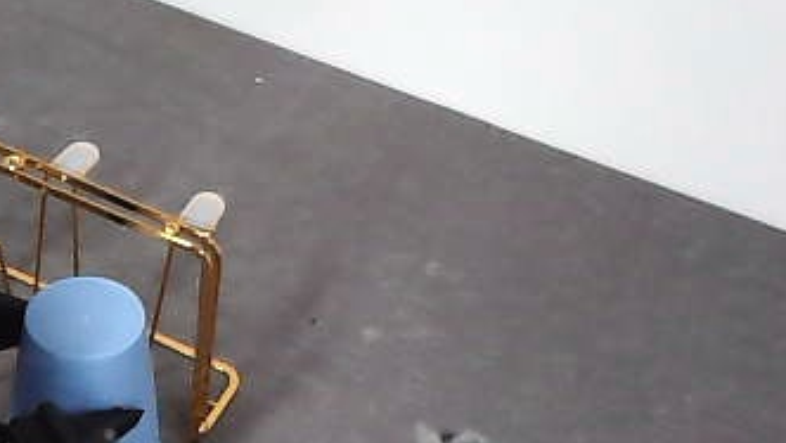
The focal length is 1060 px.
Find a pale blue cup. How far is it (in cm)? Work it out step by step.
Location: (81, 354)
Endpoints: (12, 399), (153, 388)
Size in the image = sqrt((153 - 12)^2 + (399 - 388)^2) = 141 px
True size ≈ 6.7 cm
Distance = focal length * true size / size in the image = 1060 * 6.7 / 141 = 50.4 cm
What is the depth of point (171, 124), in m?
0.835
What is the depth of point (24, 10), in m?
0.912
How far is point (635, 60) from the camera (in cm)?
82.2
